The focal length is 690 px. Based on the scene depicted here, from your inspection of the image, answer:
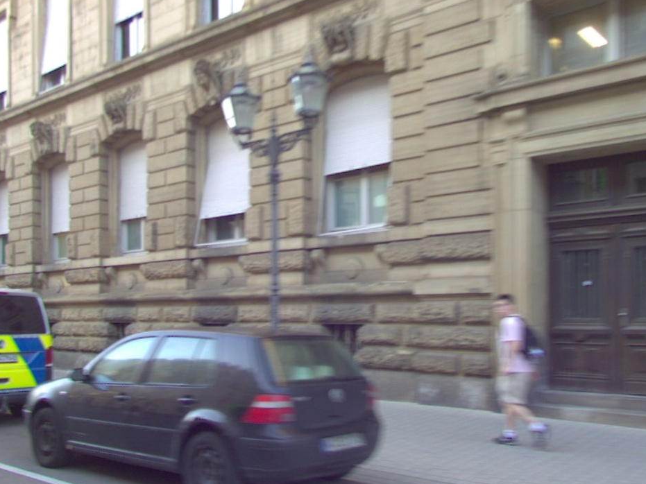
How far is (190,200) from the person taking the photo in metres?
15.8

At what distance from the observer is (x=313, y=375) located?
583 centimetres

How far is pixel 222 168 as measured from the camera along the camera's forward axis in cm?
1564

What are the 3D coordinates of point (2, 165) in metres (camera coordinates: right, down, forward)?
(-9.84, -2.26, 21.33)

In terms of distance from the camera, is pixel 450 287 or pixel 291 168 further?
pixel 291 168

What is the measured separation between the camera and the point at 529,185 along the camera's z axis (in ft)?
33.0

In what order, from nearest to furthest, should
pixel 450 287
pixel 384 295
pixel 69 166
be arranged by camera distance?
pixel 450 287
pixel 384 295
pixel 69 166

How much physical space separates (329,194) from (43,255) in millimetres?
10596

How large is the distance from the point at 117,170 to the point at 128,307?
3701 mm

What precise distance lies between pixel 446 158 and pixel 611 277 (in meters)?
3.04

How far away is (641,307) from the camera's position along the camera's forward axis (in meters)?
9.69

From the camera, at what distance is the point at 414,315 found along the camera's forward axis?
11.1 meters

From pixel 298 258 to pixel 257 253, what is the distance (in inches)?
44.8

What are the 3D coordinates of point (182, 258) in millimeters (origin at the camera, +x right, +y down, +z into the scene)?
(-3176, 371, 15572)

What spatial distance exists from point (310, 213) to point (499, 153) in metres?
4.19

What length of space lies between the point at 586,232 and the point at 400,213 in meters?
3.03

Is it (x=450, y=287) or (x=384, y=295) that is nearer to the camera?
(x=450, y=287)

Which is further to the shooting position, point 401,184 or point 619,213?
point 401,184

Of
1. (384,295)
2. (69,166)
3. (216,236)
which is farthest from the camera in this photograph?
(69,166)

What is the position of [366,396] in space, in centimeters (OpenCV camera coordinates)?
(37, 129, 584)

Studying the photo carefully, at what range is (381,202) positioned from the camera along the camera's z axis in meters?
13.0

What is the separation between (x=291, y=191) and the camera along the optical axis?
13.6 meters

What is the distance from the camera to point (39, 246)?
793 inches
